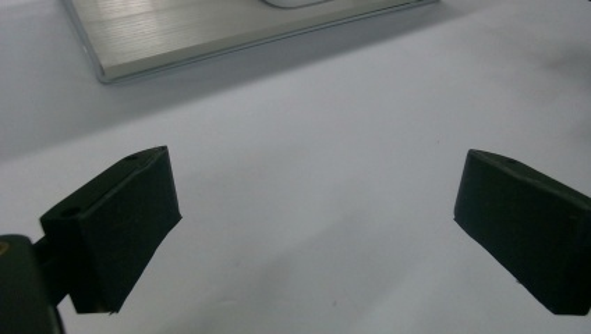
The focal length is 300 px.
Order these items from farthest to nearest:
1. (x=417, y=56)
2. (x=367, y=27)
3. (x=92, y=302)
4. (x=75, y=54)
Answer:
(x=367, y=27) → (x=417, y=56) → (x=75, y=54) → (x=92, y=302)

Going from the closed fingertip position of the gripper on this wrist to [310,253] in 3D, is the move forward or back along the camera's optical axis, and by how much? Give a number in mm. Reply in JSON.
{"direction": "forward", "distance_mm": 42}

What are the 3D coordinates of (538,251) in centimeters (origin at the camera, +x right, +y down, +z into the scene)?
(5.7, 2.0, 7.1)

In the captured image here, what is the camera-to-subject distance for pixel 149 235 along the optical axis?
0.079 metres

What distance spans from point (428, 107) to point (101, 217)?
24.0 centimetres

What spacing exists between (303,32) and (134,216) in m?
0.265

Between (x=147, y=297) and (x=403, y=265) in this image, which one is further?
(x=403, y=265)

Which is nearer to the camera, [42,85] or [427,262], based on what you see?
[427,262]

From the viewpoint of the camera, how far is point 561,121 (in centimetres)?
25.0

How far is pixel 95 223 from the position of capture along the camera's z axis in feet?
0.202

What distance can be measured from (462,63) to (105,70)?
0.306m

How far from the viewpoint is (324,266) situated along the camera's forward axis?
150 mm

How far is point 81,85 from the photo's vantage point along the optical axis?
0.214 m

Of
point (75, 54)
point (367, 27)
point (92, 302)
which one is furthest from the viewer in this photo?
point (367, 27)

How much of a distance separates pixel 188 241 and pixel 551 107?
12.22 inches

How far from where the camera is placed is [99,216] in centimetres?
6.3

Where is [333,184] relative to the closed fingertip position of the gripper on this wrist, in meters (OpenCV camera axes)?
(0.013, 0.008, 0.072)

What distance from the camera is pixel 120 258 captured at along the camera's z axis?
2.69 inches

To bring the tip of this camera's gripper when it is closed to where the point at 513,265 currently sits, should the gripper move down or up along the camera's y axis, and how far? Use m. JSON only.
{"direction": "down", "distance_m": 0.023}

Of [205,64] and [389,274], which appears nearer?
[389,274]

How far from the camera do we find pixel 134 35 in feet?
0.771

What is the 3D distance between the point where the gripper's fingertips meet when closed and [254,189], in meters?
0.072

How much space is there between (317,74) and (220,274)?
0.179 metres

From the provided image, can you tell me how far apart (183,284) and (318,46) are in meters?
0.233

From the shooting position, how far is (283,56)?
0.265 metres

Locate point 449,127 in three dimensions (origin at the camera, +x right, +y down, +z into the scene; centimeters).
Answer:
(11.7, -3.0, 23.0)

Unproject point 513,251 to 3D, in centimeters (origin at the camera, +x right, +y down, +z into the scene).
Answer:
(5.6, 2.2, 7.7)
